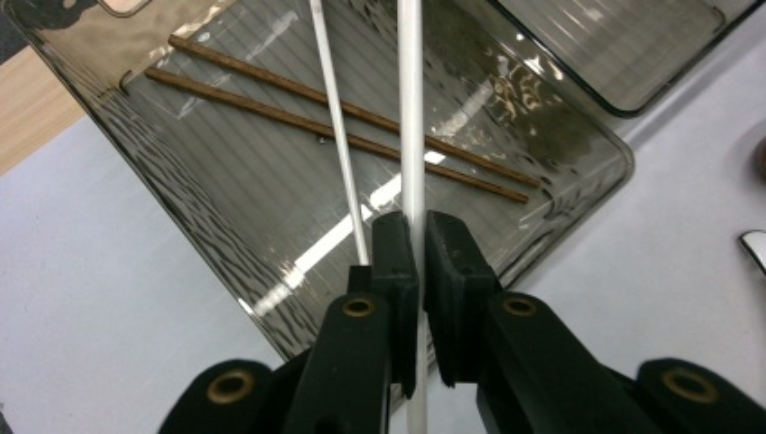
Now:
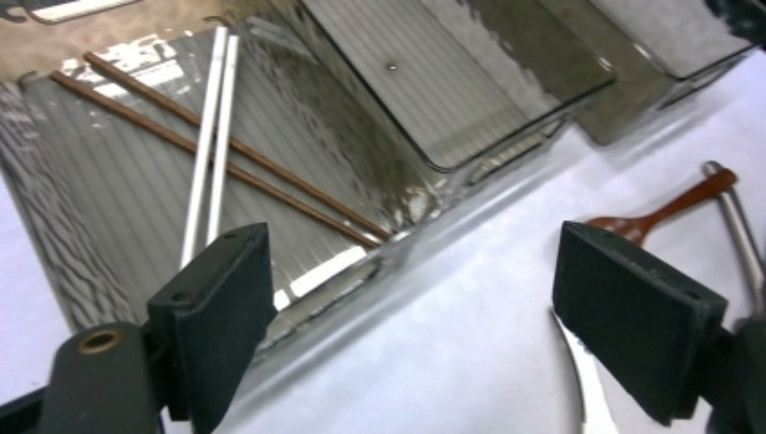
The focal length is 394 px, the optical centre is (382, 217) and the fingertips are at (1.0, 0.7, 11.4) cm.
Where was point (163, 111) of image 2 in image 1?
[262, 85]
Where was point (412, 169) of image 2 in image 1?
[581, 112]
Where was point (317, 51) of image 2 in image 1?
out of view
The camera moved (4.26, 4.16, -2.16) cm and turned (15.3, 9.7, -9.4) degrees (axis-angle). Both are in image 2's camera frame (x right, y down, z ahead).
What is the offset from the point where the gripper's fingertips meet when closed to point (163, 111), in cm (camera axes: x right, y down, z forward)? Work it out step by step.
Same point in image 1: (262, 85)
Lens distortion: small
Corrected for the turn = (262, 85) rotated by (-15.3, -9.7, 9.4) degrees = (210, 167)
Parallax in y = 167 − 111 = 56 px
Pixels from centre = 167 − 217 = -50 px
Depth = (focal length × move down − pixels from centre × move ahead) / parallax = (394 × 4.16 − (-50) × (-2.16)) / 56 = (1639.04 − 108) / 56 = 1531.04 / 56 = 27.3 cm
Right of the camera ≈ -15.4 cm
Down from the camera ≈ -7.4 cm
Offset = (right, down, depth) − fingertips = (-15.4, -7.4, 27.3) − (1.0, 0.7, 11.4) = (-16.4, -8.1, 15.9) cm
If I closed now, would that point be between the fingertips? no
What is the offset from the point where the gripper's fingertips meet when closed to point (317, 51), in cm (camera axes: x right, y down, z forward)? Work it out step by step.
Same point in image 1: out of view, so can't triangulate
Depth ≈ 24.0 cm
Right of the camera = (x − centre x) × depth / focal length = (317 − 382) × 24.0 / 394 = -4.0 cm
Down from the camera = (y − centre y) × depth / focal length = (51 − 217) × 24.0 / 394 = -10.1 cm
Offset = (right, down, depth) − fingertips = (-4.0, -10.1, 24.0) − (1.0, 0.7, 11.4) = (-5.0, -10.8, 12.6) cm
If I closed now, would that point be between the fingertips? no
